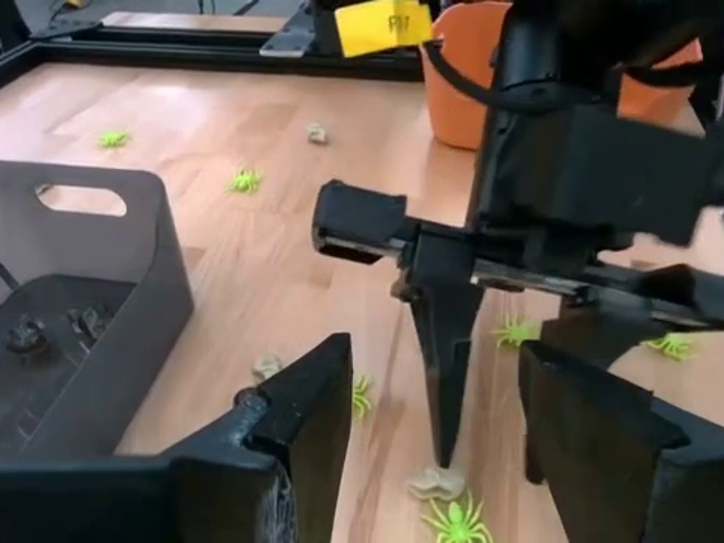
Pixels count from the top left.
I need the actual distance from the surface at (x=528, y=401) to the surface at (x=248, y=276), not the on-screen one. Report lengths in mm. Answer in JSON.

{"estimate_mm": 254}

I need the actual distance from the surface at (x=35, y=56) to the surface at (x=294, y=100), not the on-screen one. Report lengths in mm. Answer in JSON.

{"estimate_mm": 348}

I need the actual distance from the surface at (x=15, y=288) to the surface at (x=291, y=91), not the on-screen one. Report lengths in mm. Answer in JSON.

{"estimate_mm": 321}

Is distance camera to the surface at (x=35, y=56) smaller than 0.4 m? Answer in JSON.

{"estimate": false}

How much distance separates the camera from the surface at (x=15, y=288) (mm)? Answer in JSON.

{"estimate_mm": 320}

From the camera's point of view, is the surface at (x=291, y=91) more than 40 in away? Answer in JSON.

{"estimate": false}

